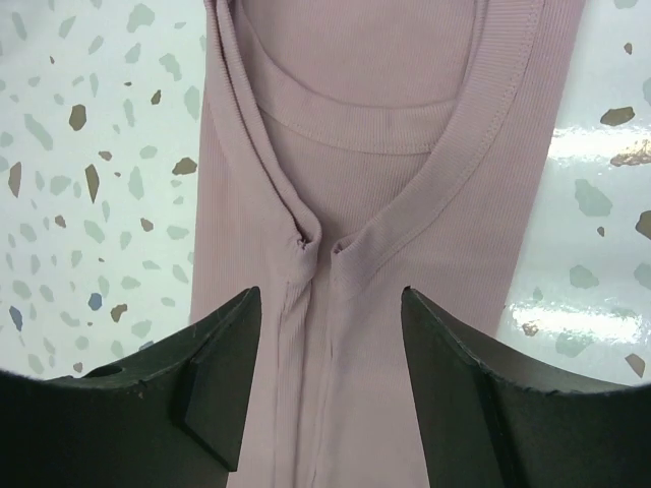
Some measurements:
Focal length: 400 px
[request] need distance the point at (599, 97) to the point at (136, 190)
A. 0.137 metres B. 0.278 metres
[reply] B. 0.278 metres
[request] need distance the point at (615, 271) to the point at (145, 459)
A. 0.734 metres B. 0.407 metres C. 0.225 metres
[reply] C. 0.225 metres
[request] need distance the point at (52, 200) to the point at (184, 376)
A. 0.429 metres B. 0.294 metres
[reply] B. 0.294 metres
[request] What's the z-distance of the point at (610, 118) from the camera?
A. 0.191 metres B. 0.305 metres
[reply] A. 0.191 metres
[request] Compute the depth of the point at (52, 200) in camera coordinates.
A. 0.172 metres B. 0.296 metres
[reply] B. 0.296 metres
